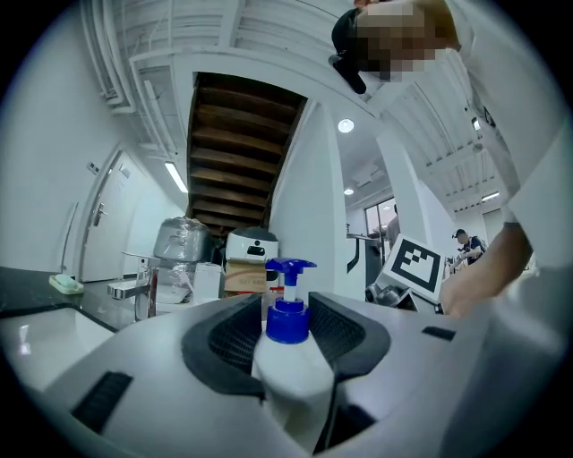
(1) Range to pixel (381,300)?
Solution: 12.3 cm
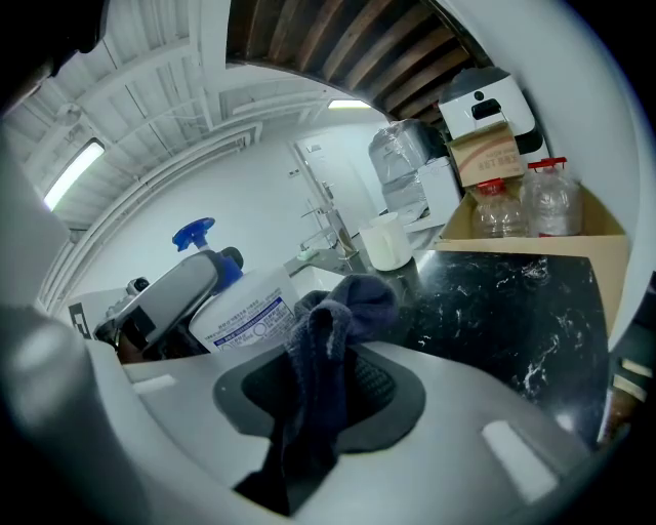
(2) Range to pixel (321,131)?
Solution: 250.4 cm
